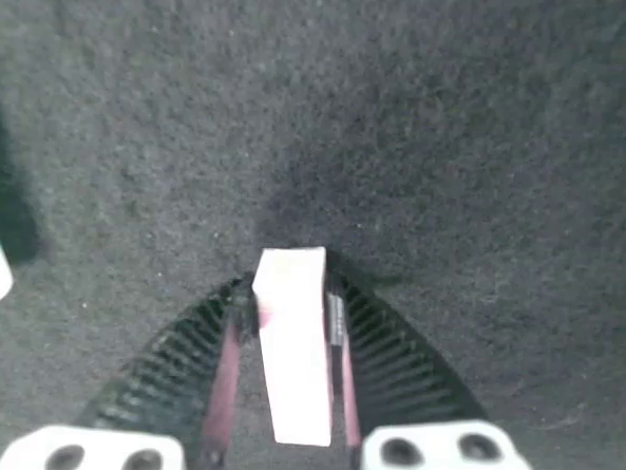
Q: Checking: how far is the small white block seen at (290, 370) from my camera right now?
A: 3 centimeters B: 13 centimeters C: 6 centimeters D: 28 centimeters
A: B
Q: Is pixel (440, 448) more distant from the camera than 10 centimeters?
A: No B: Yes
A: A
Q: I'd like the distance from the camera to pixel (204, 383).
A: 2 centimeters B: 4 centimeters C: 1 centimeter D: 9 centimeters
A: D
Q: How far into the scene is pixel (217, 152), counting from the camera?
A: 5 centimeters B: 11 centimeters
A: B
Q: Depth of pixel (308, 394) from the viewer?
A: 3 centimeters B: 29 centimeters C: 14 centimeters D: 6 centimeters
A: C
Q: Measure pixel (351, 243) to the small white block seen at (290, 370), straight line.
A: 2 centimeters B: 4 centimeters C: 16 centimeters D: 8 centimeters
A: B
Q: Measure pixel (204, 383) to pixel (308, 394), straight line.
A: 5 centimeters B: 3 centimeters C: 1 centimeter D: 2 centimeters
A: A
